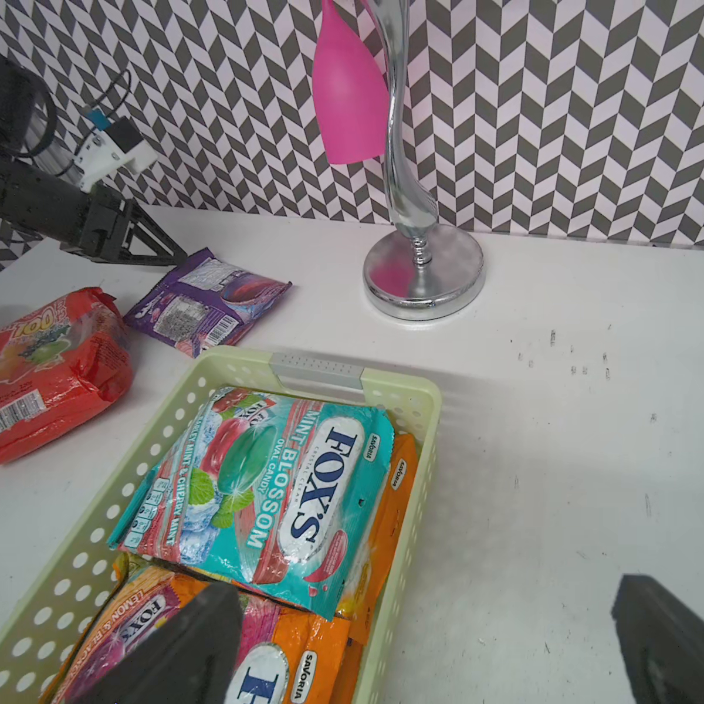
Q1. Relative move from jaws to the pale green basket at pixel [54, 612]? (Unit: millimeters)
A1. Left: 222 mm, then down: 152 mm, then forward: 93 mm.

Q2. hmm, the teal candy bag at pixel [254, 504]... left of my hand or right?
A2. Left.

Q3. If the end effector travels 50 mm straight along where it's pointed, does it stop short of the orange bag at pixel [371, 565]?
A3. Yes.

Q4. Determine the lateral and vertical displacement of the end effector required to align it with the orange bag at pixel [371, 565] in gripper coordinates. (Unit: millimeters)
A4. Left: 22 mm, then down: 140 mm.

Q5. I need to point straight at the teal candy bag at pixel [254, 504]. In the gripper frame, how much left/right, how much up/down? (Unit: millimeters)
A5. Left: 100 mm, then down: 105 mm.

